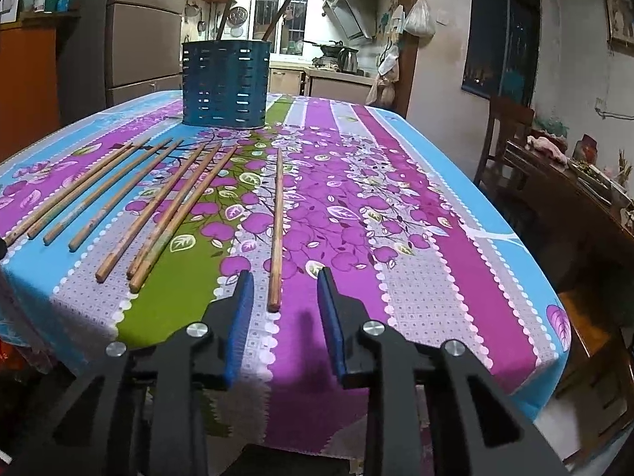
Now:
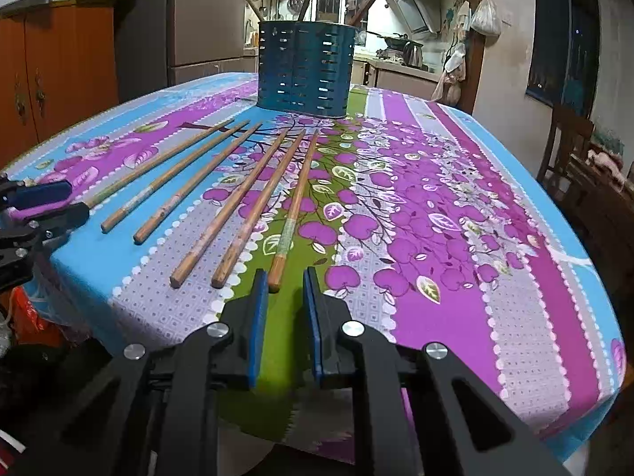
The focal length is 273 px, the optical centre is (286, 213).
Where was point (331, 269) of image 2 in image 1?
[226, 259]
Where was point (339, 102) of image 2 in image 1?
[256, 114]
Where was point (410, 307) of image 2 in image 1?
[296, 287]
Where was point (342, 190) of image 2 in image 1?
[246, 193]
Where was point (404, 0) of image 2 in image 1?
[340, 8]
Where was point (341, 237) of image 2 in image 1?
[238, 233]
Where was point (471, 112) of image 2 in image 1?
[404, 111]
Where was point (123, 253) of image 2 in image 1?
[61, 259]
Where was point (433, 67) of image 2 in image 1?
[368, 71]
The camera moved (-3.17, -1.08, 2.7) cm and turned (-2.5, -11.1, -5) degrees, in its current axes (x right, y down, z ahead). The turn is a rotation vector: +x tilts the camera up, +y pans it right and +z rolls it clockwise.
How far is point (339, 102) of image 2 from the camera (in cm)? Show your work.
In image 1: (256, 114)
Lens distortion: too large to triangulate
Depth by eye ≈ 36.7 cm
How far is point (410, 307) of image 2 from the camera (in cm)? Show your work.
In image 1: (296, 287)
Lens distortion: too large to triangulate
Depth by eye ≈ 12.4 cm
